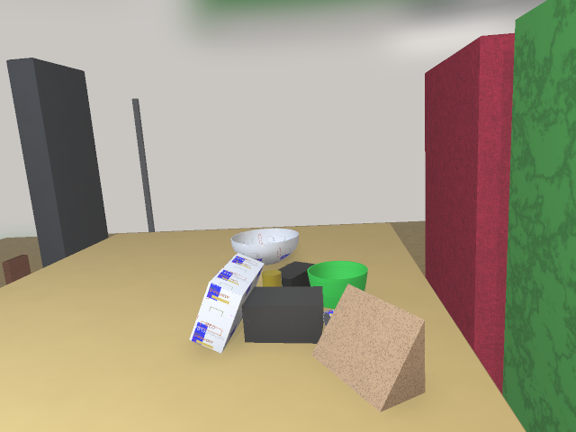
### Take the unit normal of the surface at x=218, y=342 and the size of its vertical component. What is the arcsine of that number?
approx. 0°

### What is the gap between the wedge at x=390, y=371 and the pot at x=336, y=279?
approx. 10.0 cm

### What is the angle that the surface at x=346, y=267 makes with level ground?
approx. 81°

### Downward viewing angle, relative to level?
approx. 11°

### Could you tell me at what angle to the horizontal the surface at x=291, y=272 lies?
approx. 1°

